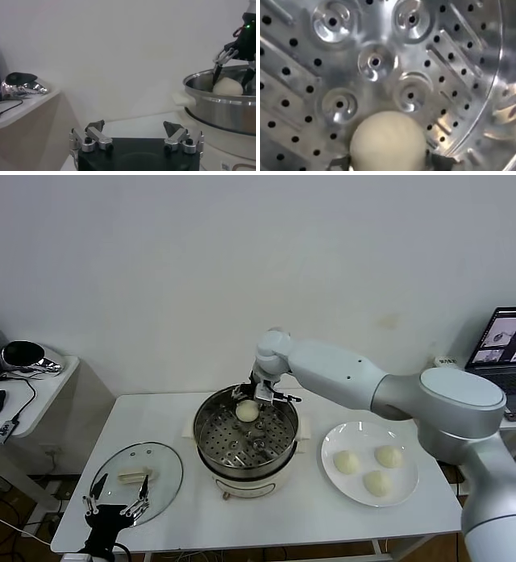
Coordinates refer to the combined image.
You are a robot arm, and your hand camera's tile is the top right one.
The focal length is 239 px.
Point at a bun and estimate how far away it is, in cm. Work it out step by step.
Location: (389, 146)
Edge pixels: (351, 147), (426, 147)
Apparent size = 426 − 351 = 75 px
Physical size ≈ 7.4 cm
Distance from the camera = focal length × physical size / apparent size = 239 × 7.4 / 75 = 23.6 cm
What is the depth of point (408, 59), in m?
0.228
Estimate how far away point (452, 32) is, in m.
0.234
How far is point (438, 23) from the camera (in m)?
0.226
